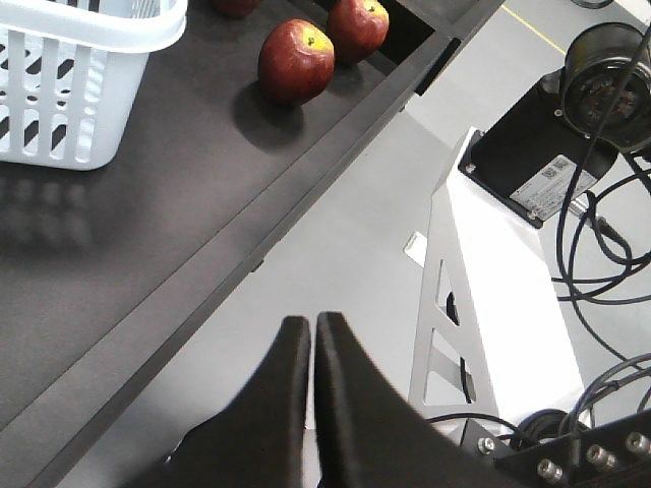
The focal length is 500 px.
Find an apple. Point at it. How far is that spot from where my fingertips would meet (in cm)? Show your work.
Where the fingertips would meet: at (321, 350), depth ≈ 12.0 cm
Apple: at (297, 53), depth ≈ 48.9 cm
Ahead = object depth - fingertip depth = 48.9 - 12.0 = 36.9 cm
Right of the fingertips ≈ -2.2 cm
Down from the fingertips ≈ -19.8 cm
Straight-line distance = √(ahead² + right² + down²) = √(36.9² + (-2.2)² + (-19.8)²) = 41.9 cm
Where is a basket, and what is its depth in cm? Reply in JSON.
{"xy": [73, 55], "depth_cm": 28.1}
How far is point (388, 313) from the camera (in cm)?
142.4
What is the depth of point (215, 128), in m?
0.478
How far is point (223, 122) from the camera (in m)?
0.488
